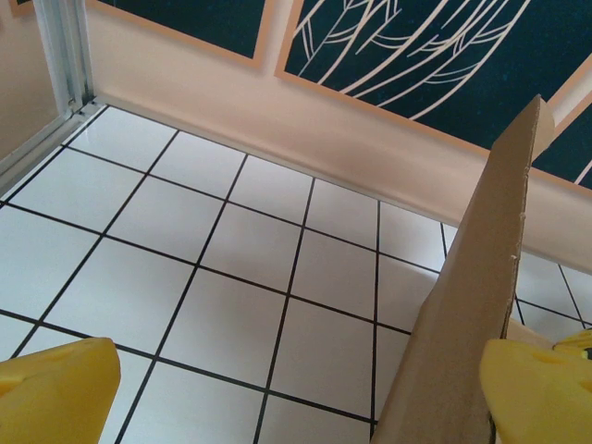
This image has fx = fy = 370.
- In three-dimensional space, how far apart are pixel (x=18, y=305) and pixel (x=321, y=229)?
- Approx. 0.31 metres
- In three-dimensional space, how far apart are pixel (x=252, y=215) and pixel (x=397, y=45)?
- Approx. 0.26 metres
- In three-dimensional space, how far apart are pixel (x=253, y=154) and pixel (x=482, y=88)?
- Approx. 0.30 metres
- Please tell me the depth of pixel (x=253, y=154) as seen from the camera.
- Approx. 0.52 metres
- Who's closer to the camera, pixel (x=18, y=305) or pixel (x=90, y=67)?
- Pixel (x=18, y=305)
- Pixel (x=397, y=45) — depth?
- Approx. 0.42 metres
- In this image, is pixel (x=482, y=88) over 1 metre away from the camera?
- Nope
